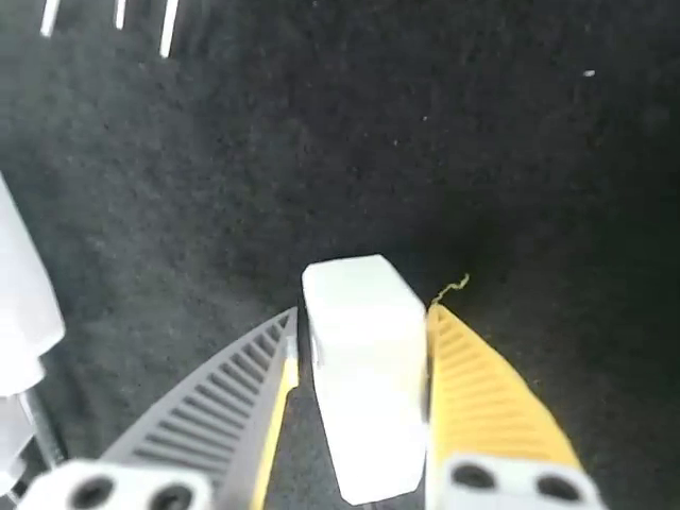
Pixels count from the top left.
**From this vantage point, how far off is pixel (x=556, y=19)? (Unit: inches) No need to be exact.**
Approx. 4in.

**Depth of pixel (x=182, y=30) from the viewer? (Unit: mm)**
Approx. 105mm.

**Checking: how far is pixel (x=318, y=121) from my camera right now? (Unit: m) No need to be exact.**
Approx. 0.11m.

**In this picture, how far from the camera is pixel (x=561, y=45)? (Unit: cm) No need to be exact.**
Approx. 10cm.

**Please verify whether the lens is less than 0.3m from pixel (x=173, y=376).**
Yes.

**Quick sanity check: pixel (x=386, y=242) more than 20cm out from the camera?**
No.

